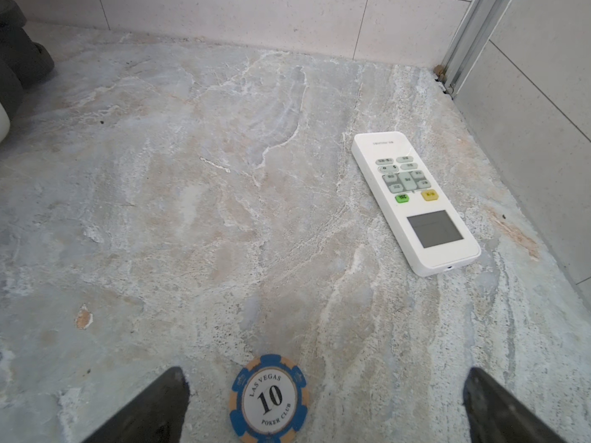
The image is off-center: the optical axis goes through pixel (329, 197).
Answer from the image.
Relative to the camera, where is the white remote control? Axes are x forward, y right, z down; units are millimetres.
(210, 87, 12)
Give me the signed offset of the blue poker chip from the camera along each of the axes x forward, y right, z down, in millimetres.
(149, -25, 86)
